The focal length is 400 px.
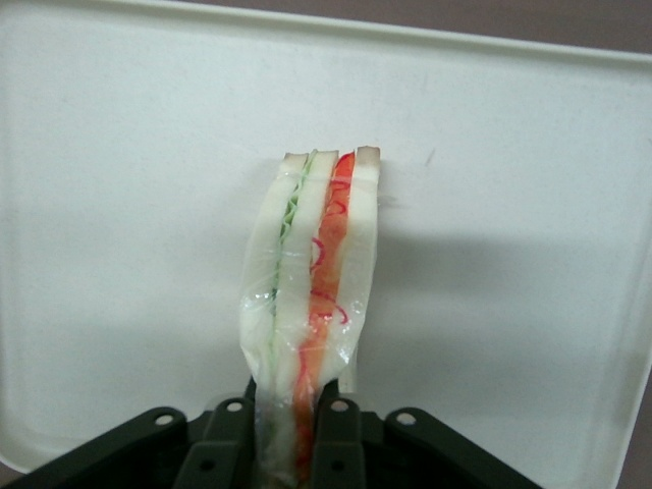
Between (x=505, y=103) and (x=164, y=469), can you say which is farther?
(x=505, y=103)

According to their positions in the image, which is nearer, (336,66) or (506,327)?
(336,66)

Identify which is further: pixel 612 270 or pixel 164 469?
pixel 612 270

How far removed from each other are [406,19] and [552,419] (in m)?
0.242

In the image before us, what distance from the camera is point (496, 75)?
0.201 metres

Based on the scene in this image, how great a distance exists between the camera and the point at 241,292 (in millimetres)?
138

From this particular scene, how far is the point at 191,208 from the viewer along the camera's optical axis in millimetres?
215

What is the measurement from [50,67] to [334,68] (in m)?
0.145

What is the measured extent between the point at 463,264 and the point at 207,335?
151 mm

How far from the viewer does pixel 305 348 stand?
12.5 cm

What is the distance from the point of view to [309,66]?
0.658 feet

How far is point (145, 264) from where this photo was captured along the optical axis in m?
0.221

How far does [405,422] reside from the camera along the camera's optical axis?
10.8 centimetres

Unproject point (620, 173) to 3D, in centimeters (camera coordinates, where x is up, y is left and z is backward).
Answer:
(4.1, -15.6, -21.0)

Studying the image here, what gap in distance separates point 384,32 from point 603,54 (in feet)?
0.365

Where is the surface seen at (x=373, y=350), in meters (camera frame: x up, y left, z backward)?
(-0.059, -0.026, -0.229)

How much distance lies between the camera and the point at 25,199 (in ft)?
0.702

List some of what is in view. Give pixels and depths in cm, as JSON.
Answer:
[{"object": "tray", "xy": [122, 204], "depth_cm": 21.5}, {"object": "sandwich", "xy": [311, 306], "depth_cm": 13.1}]
